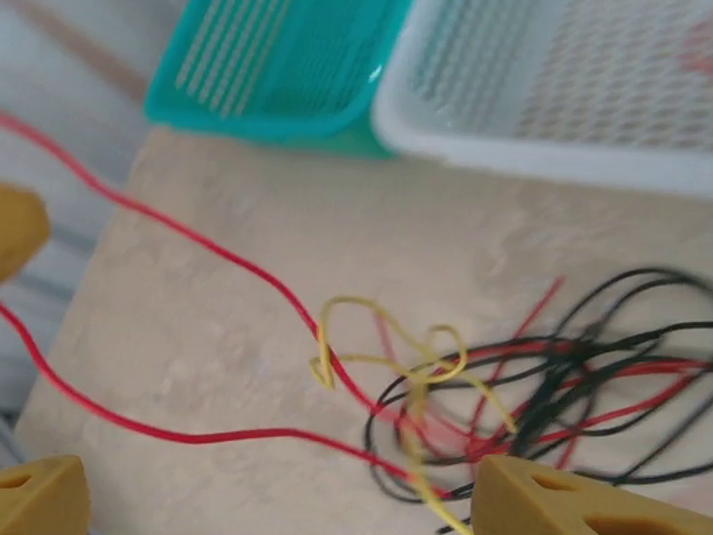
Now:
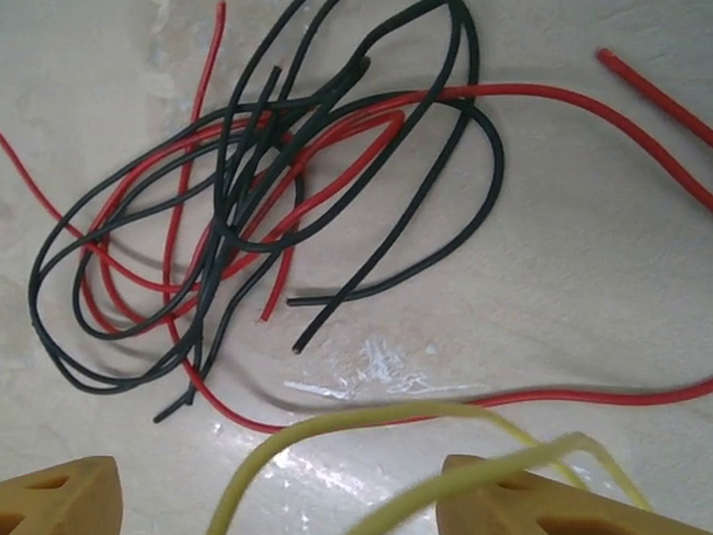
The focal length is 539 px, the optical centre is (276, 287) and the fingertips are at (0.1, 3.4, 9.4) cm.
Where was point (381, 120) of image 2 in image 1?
[666, 371]
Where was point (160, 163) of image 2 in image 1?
[482, 356]
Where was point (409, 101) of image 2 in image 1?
[692, 366]
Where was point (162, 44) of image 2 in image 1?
[495, 283]
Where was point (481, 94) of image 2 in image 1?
out of view
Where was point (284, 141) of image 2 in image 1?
[588, 366]
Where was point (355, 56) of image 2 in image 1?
[654, 332]
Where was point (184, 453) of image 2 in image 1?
out of view
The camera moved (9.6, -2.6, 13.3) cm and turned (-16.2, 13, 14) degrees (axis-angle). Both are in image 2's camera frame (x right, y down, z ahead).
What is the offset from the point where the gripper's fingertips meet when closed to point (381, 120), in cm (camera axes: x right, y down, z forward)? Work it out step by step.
Same point in image 1: (666, 371)
Lens distortion: small
With the camera's turn undone = (666, 371) rotated by (16.2, -13, -14) degrees = (499, 144)
Disparity in x = 499 − 381 = 118 px
Pixels from centre = 499 − 276 = 223 px
Depth = (focal length × move right − pixels from centre × move ahead) / disparity = (539 × 9.6 − 223 × 13.3) / 118 = (5174.4 − 2965.9) / 118 = 2208.5 / 118 = 18.7 cm
Right of the camera = (x − centre x) × depth / focal length = (381 − 276) × 18.7 / 539 = 3.6 cm
Down from the camera = (y − centre y) × depth / focal length = (120 − 287) × 18.7 / 539 = -5.8 cm
From the fingertips = (right, down, depth) − fingertips = (3.6, -5.8, 18.7) − (0.1, 3.4, 9.4) = (3.5, -9.2, 9.3) cm
Between the fingers? no
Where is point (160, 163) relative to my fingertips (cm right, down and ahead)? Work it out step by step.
Same point in image 1: (482, 356)
Lens distortion: small
With the camera's turn undone = (482, 356) rotated by (16.2, -13, -14) degrees = (345, 168)
Disparity in x = 345 − 160 = 185 px
Pixels from centre = 345 − 276 = 69 px
Depth = (focal length × move right − pixels from centre × move ahead) / disparity = (539 × 9.6 − 69 × 13.3) / 185 = (5174.4 − 917.7) / 185 = 4256.7 / 185 = 23.0 cm
Right of the camera = (x − centre x) × depth / focal length = (160 − 276) × 23.0 / 539 = -4.9 cm
Down from the camera = (y − centre y) × depth / focal length = (163 − 287) × 23.0 / 539 = -5.3 cm
From the fingertips = (right, down, depth) − fingertips = (-4.9, -5.3, 23.0) − (0.1, 3.4, 9.4) = (-5.0, -8.7, 13.6) cm
Between the fingers? no
